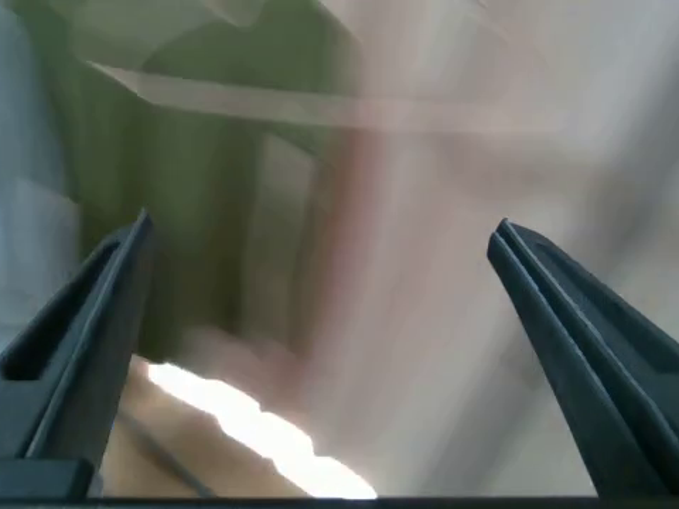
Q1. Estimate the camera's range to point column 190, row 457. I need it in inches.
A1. 36.2 in

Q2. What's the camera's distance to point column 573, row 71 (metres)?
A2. 0.523 m

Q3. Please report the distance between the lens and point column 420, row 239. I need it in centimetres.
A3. 69.2 cm

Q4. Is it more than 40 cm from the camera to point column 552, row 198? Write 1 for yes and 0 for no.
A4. 1

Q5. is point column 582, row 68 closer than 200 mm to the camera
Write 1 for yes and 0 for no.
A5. 0

